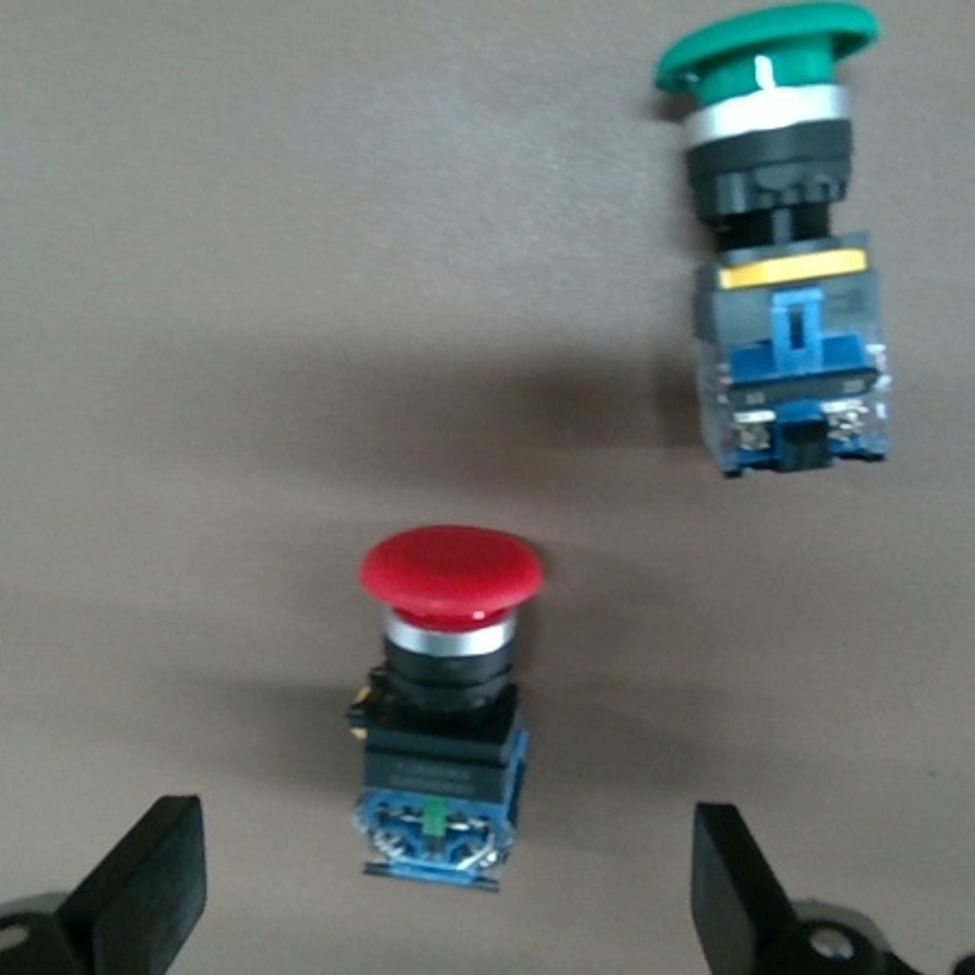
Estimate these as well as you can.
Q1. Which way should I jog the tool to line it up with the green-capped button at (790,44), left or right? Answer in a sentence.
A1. To center on the green-capped button at (790,44), the arm must translate right.

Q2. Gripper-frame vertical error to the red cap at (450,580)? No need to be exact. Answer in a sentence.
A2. For the arm to point straight at the red cap at (450,580), its up/down shift in the gripper's frame is 5 cm up.

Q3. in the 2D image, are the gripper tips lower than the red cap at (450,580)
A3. Yes.

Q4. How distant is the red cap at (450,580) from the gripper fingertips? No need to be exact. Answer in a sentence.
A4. The separation between the fingertips and the red cap at (450,580) measures 5 cm.

